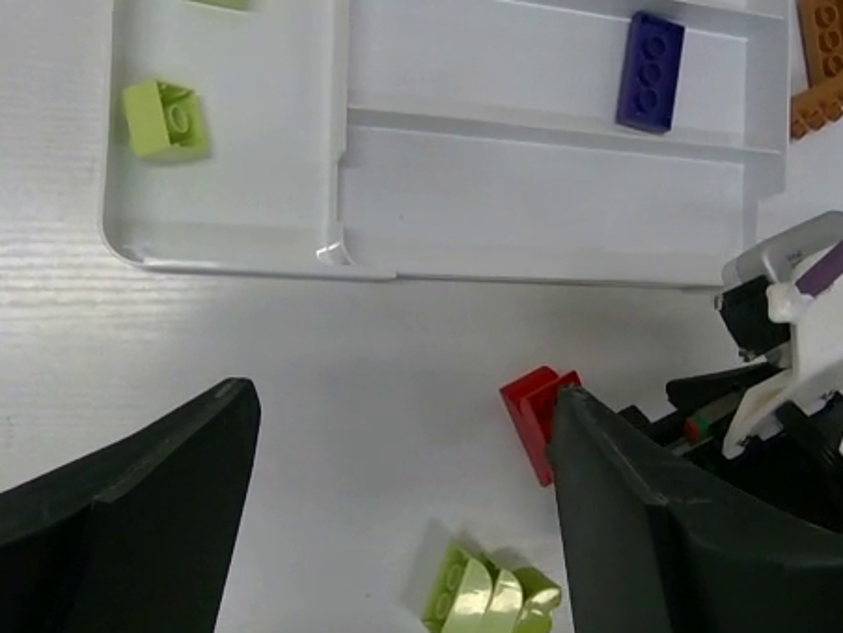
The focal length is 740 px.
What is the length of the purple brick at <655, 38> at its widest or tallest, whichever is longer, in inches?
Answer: 2.7 in
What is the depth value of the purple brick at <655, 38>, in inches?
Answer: 16.8 in
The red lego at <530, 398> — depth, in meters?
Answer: 0.383 m
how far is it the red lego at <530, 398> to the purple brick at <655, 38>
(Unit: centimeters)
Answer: 22.4 cm
